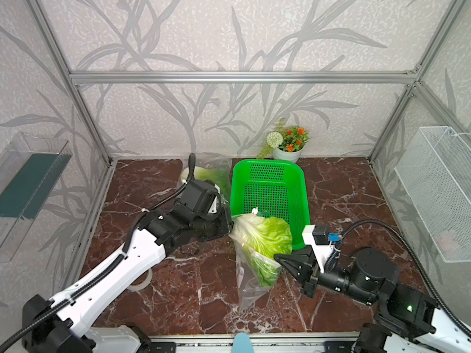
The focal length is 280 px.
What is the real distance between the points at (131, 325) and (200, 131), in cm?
76.0
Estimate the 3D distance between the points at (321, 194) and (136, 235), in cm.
81.6
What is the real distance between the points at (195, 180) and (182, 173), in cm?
53.2
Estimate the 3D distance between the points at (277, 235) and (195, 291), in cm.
39.4
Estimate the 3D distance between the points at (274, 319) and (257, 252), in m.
0.311
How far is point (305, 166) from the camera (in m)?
1.213
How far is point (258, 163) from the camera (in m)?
1.091
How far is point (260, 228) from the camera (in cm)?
65.2
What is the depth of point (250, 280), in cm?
65.3
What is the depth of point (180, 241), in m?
0.536
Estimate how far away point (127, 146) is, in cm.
121.7
